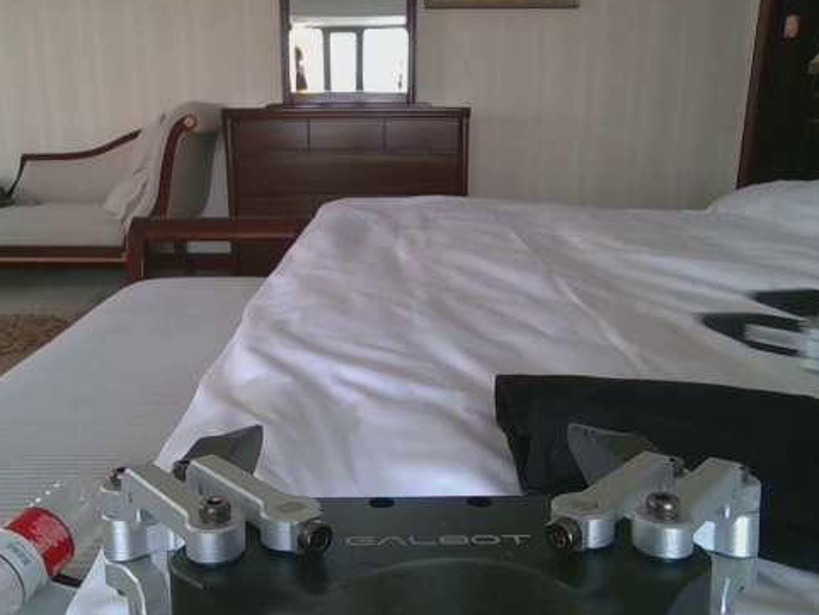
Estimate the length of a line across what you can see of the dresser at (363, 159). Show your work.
Real span ≈ 114.2 cm
Opposite edges: (228, 162), (468, 158)
Span in pixels = √((468 - 228)² + (162 - 158)²) = 240 px
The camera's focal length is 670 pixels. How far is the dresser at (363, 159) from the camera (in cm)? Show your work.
Depth = focal length × real span / span in pixels = 670 × 114.2 / 240 = 318.8 cm
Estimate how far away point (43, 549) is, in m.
0.548
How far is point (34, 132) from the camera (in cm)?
359.5
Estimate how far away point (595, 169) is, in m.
3.686
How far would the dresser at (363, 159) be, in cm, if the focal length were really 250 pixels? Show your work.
Depth = focal length × real span / span in pixels = 250 × 114.2 / 240 = 119.0 cm
